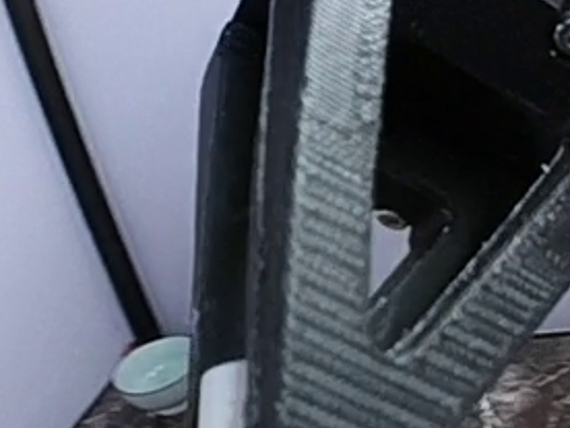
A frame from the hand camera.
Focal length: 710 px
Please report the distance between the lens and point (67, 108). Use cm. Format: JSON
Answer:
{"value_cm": 89.1}
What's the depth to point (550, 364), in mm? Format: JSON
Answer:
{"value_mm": 674}
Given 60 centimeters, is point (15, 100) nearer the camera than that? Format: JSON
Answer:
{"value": false}
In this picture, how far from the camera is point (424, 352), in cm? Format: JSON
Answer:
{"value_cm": 7.0}
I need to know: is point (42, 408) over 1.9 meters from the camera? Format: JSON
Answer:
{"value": false}
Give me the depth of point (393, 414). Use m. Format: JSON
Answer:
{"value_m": 0.068}
